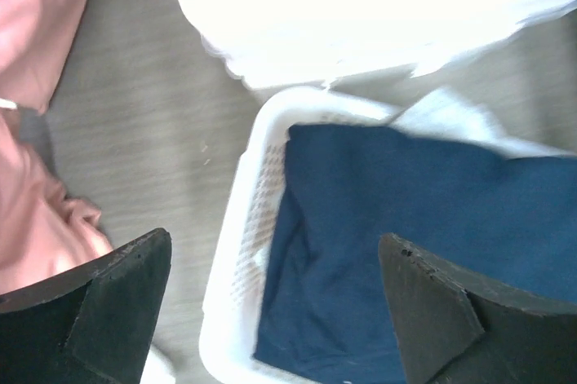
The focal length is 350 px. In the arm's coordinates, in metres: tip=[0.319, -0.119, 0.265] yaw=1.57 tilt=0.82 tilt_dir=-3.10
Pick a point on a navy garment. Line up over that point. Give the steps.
Navy garment: at (521, 218)
Where the gripper would land: (283, 209)
Error right in the picture ~ 0.159 m
Error up in the picture ~ -0.001 m
Picture right, in the arm's axes = (cos(yaw), sin(yaw)) = (cos(1.57), sin(1.57)) = (0.001, 1.000)
Picture up, in the arm's axes = (-sin(yaw), cos(yaw)) = (-1.000, 0.001)
Move = error right * picture right + error up * picture up = 0.159 * (0.001, 1.000) + (-0.001) * (-1.000, 0.001) = (0.001, 0.159) m
New position = tip + move = (0.319, -0.119) + (0.001, 0.159) = (0.320, 0.040) m
Length of the move = sqrt(0.001**2 + 0.159**2) = 0.159 m
Lined up already (within 0.02 m)? 0.159 >= 0.02, so no
